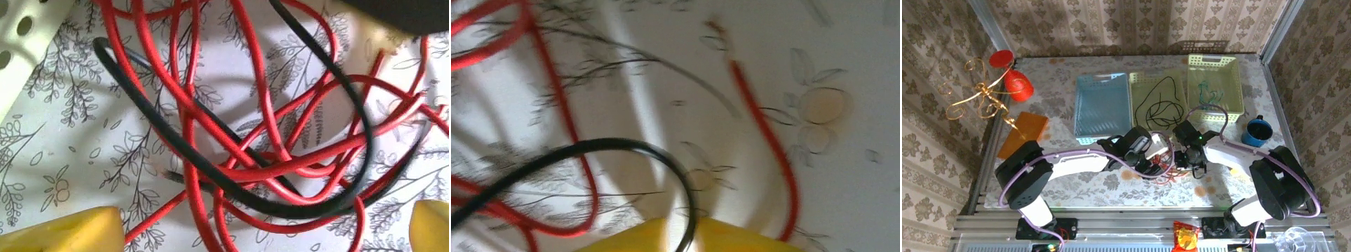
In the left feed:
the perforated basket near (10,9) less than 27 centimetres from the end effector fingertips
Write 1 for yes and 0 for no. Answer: 1
